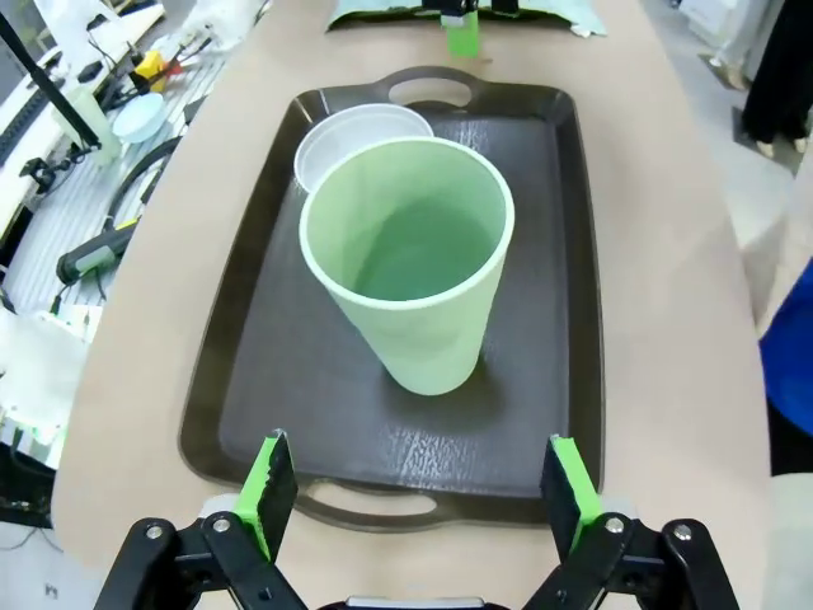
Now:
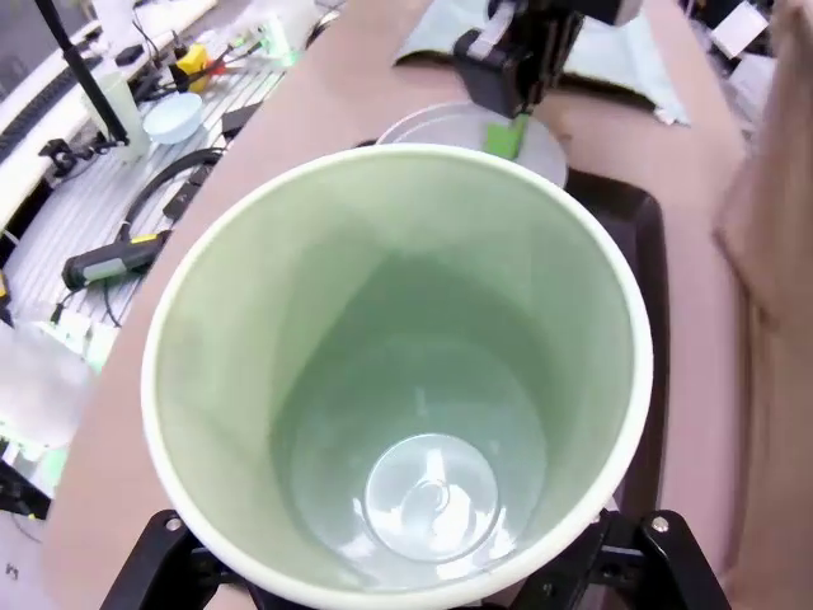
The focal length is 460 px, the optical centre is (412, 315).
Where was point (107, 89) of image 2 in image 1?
[74, 103]
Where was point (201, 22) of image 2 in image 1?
[151, 33]
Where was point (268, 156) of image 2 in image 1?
[224, 125]
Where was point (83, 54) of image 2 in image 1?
[48, 77]
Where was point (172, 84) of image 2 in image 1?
[133, 90]
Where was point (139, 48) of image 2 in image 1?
[98, 65]
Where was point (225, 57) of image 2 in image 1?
[179, 57]
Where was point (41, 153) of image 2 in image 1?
[21, 174]
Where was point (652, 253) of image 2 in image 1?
[570, 141]
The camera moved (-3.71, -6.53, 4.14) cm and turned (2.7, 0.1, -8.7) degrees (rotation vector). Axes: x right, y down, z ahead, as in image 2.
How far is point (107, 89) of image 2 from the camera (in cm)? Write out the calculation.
Match in image 1: (74, 103)
Lens distortion: too large to triangulate
Depth ≈ 56.1 cm
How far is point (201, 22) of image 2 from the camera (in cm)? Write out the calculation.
Match in image 1: (151, 33)
Lens distortion: too large to triangulate
Depth ≈ 93.8 cm
